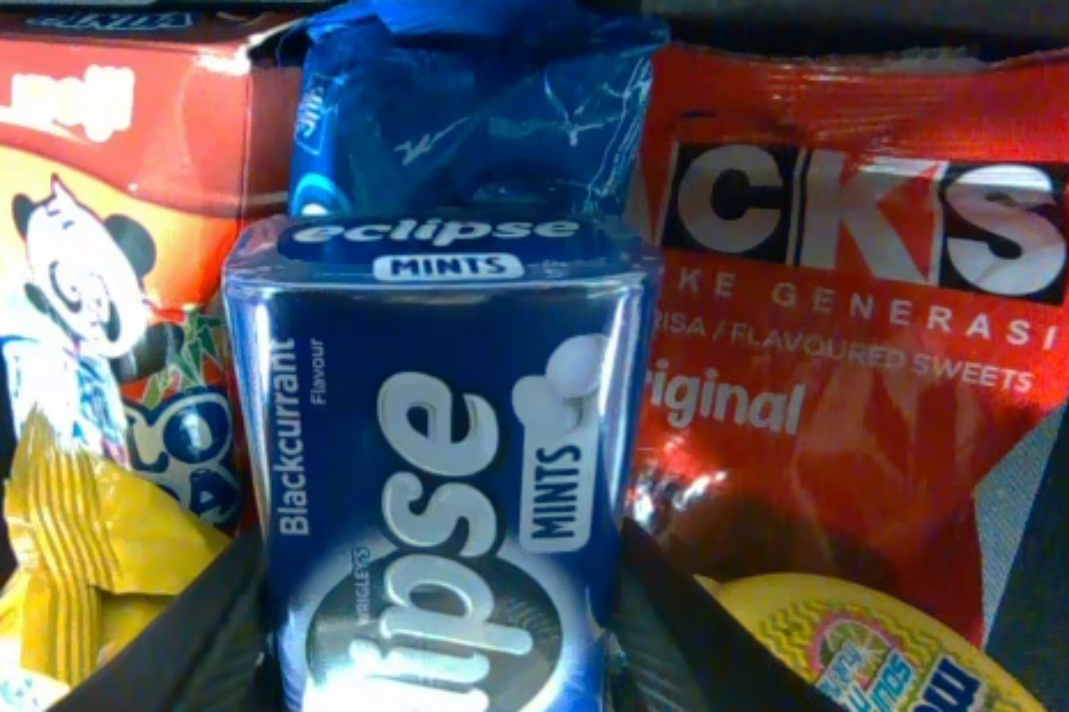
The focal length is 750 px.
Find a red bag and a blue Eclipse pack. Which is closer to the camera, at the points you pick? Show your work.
Red bag: pixel (909, 210), depth: about 10.2 cm
Blue Eclipse pack: pixel (440, 334), depth: about 6.3 cm
Depths: 6.3 < 10.2
Closer to the camera: blue Eclipse pack
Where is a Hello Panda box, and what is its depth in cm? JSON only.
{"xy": [122, 104], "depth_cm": 10.3}
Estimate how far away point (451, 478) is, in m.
0.067
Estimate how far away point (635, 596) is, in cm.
7.3
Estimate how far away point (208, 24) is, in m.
0.104
